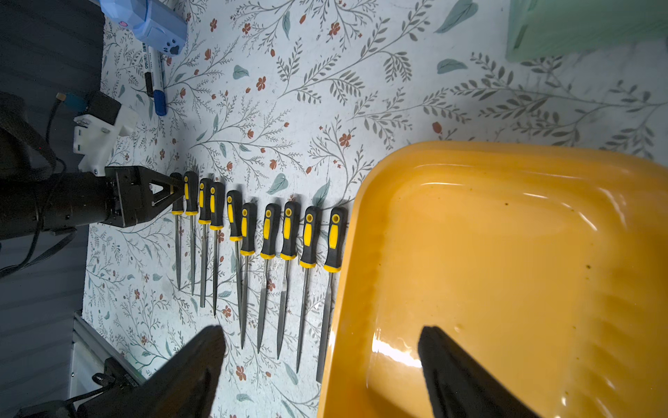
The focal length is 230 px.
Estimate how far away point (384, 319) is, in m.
0.217
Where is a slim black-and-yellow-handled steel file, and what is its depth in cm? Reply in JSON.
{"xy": [314, 214], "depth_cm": 24.3}
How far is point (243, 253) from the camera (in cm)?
29.6
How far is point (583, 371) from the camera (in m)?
0.151
